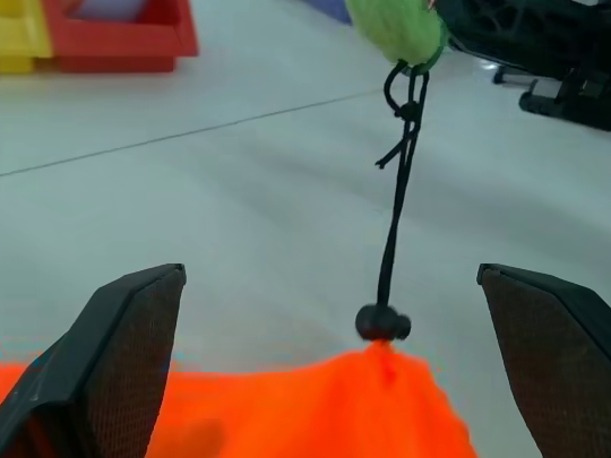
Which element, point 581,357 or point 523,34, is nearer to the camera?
point 581,357

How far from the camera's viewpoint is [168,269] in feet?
0.31

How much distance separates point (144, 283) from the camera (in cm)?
8.1

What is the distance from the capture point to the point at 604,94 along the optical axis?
0.627 feet

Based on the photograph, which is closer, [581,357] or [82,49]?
[581,357]

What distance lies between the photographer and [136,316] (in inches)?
2.90

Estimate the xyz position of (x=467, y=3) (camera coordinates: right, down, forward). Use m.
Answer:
(0.066, -0.091, 0.185)

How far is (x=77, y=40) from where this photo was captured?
14.02 inches

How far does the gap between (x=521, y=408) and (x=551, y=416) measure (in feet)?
0.04

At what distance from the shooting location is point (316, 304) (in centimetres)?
23.9

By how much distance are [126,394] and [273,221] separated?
0.23 meters

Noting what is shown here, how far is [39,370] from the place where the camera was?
60 mm

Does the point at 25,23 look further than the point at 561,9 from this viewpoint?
Yes

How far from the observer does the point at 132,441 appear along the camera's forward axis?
0.07 metres

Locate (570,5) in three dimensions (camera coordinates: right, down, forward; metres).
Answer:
(0.106, -0.090, 0.184)
